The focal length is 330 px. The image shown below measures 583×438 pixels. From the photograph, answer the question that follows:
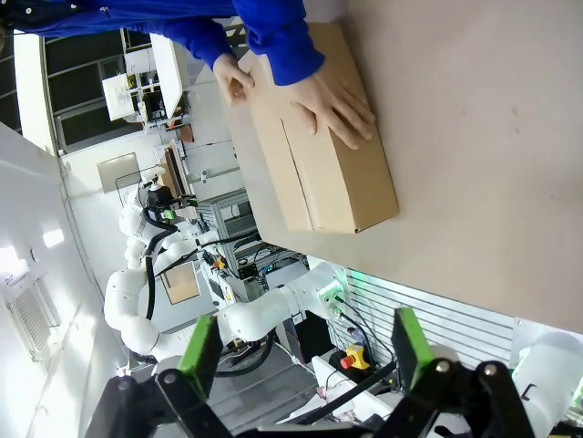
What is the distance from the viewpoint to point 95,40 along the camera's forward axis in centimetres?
490.2

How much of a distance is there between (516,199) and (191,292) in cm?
325.2

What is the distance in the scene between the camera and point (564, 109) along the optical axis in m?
0.25

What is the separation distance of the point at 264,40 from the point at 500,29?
0.977 feet

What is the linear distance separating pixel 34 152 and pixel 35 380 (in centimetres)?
333.7

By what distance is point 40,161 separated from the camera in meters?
3.84

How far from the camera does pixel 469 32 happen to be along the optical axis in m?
0.32

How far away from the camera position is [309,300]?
3.388 feet

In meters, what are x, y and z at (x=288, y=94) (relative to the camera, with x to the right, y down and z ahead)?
(-0.006, -0.192, 0.455)

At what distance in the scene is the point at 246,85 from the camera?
637 mm

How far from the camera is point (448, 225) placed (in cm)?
46.3

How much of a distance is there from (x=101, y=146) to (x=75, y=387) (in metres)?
4.22

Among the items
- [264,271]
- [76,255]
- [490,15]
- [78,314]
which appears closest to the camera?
[490,15]

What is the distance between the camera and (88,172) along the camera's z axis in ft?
16.61

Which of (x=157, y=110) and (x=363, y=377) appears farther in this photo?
(x=157, y=110)

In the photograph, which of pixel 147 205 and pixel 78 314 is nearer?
pixel 147 205

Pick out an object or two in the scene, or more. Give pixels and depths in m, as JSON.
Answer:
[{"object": "box", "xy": [319, 155], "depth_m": 0.525}]

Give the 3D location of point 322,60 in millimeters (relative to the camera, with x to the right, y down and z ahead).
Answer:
(44, -235, 428)
